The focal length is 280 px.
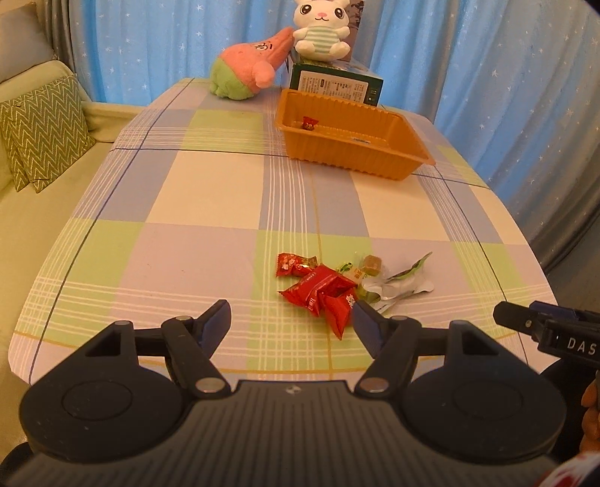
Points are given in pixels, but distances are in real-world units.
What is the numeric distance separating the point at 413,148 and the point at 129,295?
50.0cm

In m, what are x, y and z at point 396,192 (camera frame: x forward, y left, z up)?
(0.446, -0.175, 0.075)

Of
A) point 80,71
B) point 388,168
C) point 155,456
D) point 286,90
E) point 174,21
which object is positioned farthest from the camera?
point 80,71

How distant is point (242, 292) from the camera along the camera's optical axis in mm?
278

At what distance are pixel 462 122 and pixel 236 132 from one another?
824 mm

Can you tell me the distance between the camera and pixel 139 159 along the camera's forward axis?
0.399m

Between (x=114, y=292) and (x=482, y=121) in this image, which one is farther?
(x=482, y=121)

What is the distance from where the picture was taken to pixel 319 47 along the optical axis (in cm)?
48.7

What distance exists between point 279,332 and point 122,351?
199 mm

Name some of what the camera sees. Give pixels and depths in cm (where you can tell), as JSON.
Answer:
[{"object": "silver-green wrapper", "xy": [403, 282], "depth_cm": 29.1}, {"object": "white bunny plush", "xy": [322, 27], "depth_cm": 46.7}, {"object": "red candy", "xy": [309, 123], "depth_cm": 51.4}, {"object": "pink plush", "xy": [247, 71], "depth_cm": 53.7}, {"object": "zigzag cushion", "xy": [41, 131]}, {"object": "orange tray", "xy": [375, 157], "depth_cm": 42.1}]

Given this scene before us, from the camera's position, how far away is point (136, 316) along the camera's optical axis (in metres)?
0.235

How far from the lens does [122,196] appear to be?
0.338 m

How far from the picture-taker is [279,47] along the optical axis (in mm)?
569

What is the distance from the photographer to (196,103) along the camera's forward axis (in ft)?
1.848

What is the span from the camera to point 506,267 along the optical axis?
0.368 meters

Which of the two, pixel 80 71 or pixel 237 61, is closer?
pixel 237 61

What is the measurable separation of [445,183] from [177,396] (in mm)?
583

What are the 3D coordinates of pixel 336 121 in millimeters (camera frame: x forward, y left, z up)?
(553, -93, 244)
